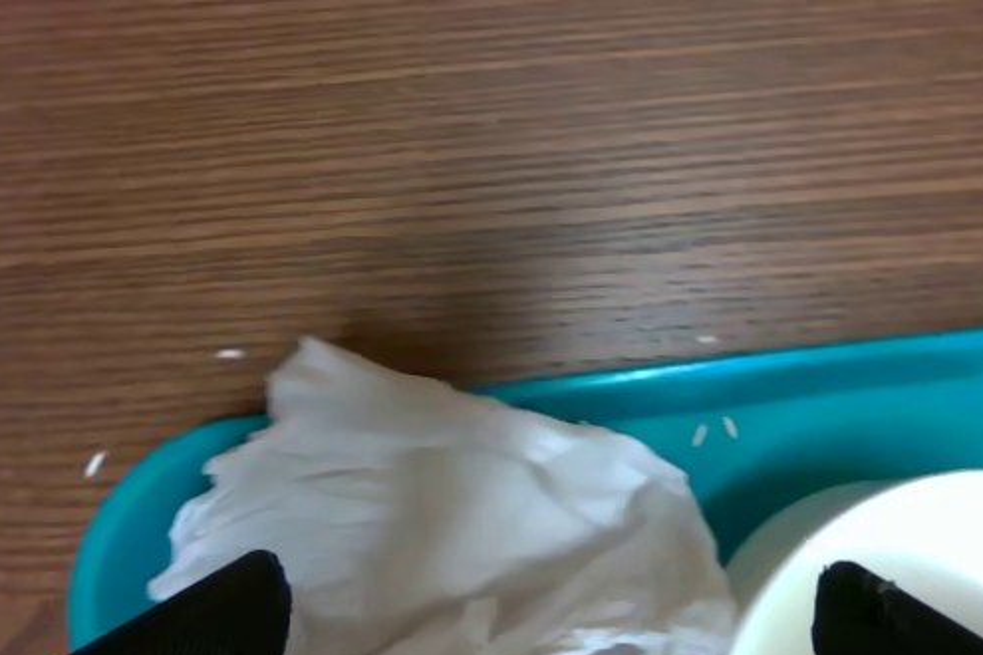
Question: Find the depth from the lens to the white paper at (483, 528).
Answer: 140 mm.

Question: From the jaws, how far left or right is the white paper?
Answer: Left 14 mm.

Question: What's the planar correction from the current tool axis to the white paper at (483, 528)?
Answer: Left 14 mm, down 22 mm.

